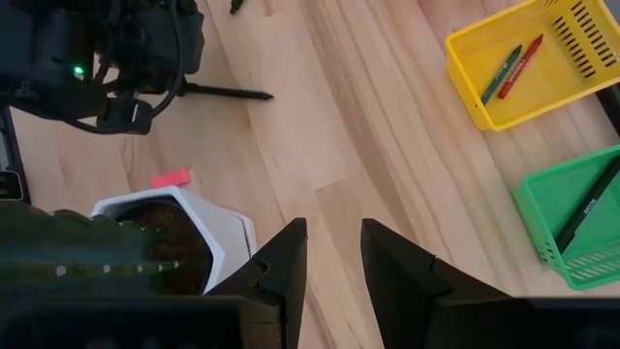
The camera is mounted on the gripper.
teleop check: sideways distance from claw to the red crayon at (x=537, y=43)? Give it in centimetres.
25.7cm right.

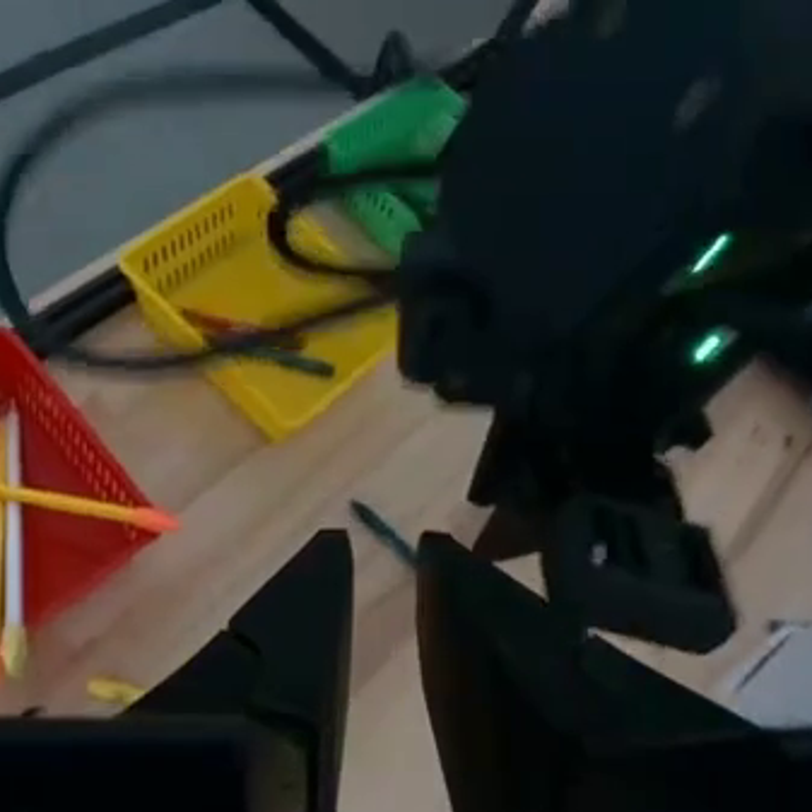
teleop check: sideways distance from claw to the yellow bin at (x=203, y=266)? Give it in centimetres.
9.2cm left.

